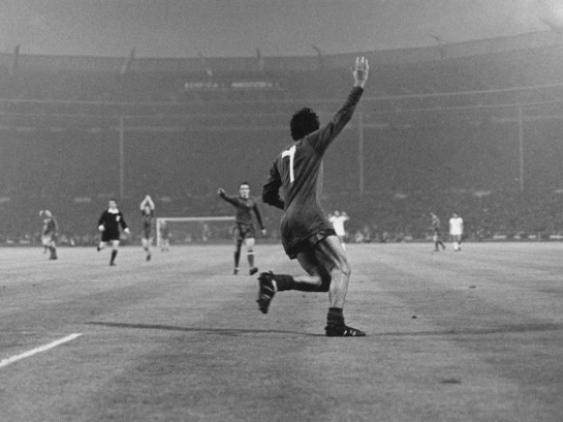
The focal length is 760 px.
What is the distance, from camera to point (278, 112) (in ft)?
200

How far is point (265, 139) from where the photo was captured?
62.8 m

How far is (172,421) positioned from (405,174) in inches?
2160

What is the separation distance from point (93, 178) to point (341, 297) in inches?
2097

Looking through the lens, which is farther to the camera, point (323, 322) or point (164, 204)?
point (164, 204)

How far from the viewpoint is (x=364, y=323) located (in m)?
8.89

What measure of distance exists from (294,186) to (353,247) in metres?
34.9

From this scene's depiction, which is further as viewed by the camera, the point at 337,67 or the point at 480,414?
the point at 337,67

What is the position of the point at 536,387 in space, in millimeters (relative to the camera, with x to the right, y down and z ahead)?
(1686, 1170, 5036)

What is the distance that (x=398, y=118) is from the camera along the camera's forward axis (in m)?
61.1

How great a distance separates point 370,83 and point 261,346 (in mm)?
54836

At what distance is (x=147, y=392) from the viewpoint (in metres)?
5.02

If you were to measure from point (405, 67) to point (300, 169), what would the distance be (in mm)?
52734

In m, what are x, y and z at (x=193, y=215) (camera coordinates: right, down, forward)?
(-6.44, 0.32, 55.70)

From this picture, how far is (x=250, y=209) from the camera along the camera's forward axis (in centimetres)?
1889

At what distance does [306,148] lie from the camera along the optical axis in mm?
7800

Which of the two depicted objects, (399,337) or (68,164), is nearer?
(399,337)

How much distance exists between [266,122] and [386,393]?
192 feet

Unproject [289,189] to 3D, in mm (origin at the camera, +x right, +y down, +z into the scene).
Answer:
(80, -226, 7887)

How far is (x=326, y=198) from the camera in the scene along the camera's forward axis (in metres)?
56.4

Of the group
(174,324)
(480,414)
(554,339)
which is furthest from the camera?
(174,324)

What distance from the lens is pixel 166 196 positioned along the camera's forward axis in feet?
188

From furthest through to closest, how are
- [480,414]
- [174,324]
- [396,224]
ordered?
[396,224] > [174,324] > [480,414]
